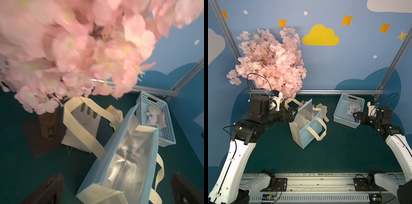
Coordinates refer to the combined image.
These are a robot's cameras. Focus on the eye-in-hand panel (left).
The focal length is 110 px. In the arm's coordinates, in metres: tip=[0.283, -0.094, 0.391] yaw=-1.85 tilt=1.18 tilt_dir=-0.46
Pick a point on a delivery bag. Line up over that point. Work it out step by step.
Delivery bag: at (129, 158)
Where the gripper would land: (70, 200)
Gap right in the image ≈ 0.189 m
Gap up in the image ≈ 0.125 m
Image right, in the arm's axes = (cos(yaw), sin(yaw)) = (cos(-1.85), sin(-1.85)) = (-0.276, -0.961)
Image up, in the arm's axes = (-sin(yaw), cos(yaw)) = (0.961, -0.276)
Move = gap right × image right + gap up × image up = 0.189 × (-0.276, -0.961) + 0.125 × (0.961, -0.276) = (0.068, -0.216) m
Goal = tip + move = (0.283, -0.094) + (0.068, -0.216) = (0.351, -0.310) m
Distance to move = √(0.068² + (-0.216)²) = 0.226 m
Lined up before the move (within 0.02 m)? 0.226 ≥ 0.02, so no
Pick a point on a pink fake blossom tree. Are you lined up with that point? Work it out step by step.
Pink fake blossom tree: at (71, 49)
Where the gripper would land: (70, 200)
Gap right in the image ≈ -0.062 m
Gap up in the image ≈ 0.090 m
Image right, in the arm's axes = (cos(yaw), sin(yaw)) = (cos(-1.85), sin(-1.85)) = (-0.276, -0.961)
Image up, in the arm's axes = (-sin(yaw), cos(yaw)) = (0.961, -0.276)
Move = gap right × image right + gap up × image up = -0.062 × (-0.276, -0.961) + 0.090 × (0.961, -0.276) = (0.104, 0.035) m
Goal = tip + move = (0.283, -0.094) + (0.104, 0.035) = (0.387, -0.059) m
Distance to move = √(0.104² + 0.035²) = 0.110 m
Lined up (within 0.02 m)? 0.110 ≥ 0.02, so no
